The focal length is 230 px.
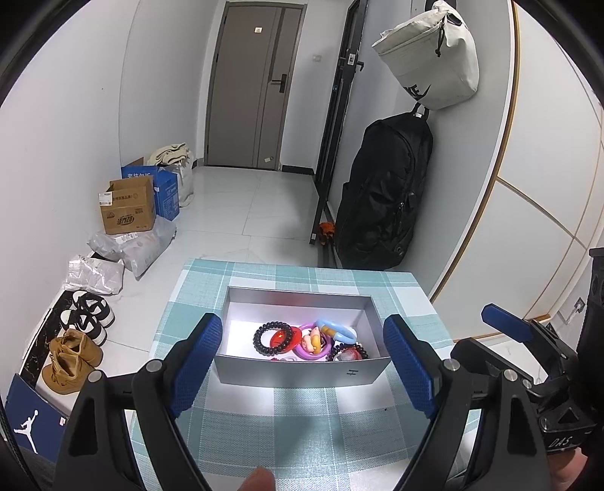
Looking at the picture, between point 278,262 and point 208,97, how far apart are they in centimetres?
201.0

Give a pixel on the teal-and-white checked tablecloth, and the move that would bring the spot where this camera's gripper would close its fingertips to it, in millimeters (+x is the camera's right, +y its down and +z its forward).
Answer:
(302, 427), offset (1, 140, 63)

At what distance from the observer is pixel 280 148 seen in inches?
90.30

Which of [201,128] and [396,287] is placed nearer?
[396,287]

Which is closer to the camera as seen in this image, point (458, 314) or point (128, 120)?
point (458, 314)

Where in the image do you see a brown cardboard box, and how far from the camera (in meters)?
(128, 208), 0.828 meters

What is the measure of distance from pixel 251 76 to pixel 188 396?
2589 millimetres

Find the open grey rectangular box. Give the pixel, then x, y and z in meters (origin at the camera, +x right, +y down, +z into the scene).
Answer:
(302, 372), at (0.001, 0.112, 0.208)

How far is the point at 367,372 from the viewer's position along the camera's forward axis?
224mm

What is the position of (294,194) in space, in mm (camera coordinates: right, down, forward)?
(-60, -532, 1910)

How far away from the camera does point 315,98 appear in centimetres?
197.2

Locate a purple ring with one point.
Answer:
(310,349)

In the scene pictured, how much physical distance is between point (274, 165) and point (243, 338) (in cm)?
239.6

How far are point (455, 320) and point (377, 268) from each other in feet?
1.046

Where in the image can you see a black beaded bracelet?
(273, 337)

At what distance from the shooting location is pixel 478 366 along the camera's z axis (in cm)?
8.1

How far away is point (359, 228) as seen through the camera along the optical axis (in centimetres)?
58.9

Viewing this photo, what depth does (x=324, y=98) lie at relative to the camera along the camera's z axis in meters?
1.971

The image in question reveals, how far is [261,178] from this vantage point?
2.129 metres

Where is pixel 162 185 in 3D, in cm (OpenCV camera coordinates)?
(-74.8, -39.0, 105.0)

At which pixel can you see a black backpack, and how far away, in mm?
[385,196], 502 mm

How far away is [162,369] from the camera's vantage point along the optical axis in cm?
6.4

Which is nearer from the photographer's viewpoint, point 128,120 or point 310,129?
point 128,120
